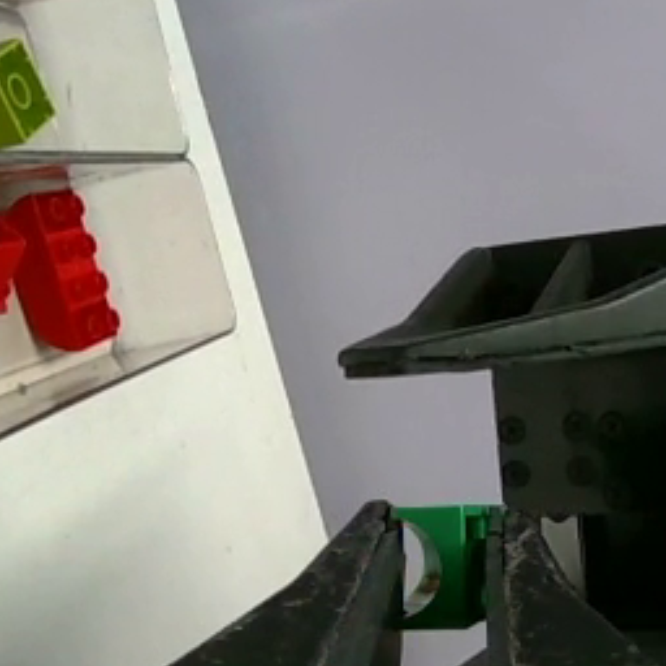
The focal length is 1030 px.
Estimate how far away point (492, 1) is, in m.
0.651
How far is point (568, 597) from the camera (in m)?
0.105
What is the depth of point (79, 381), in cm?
40.1
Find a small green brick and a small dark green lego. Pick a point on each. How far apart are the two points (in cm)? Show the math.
Small green brick: pixel (14, 110), depth ≈ 38.8 cm
Small dark green lego: pixel (446, 599), depth ≈ 14.4 cm
Difference across the image ≈ 22.5 cm
Depth difference = 38.8 - 14.4 = 24.4 cm
Straight-line distance = √(difference across the image² + depth difference²) = √(22.5² + 24.4²) = 33.2 cm
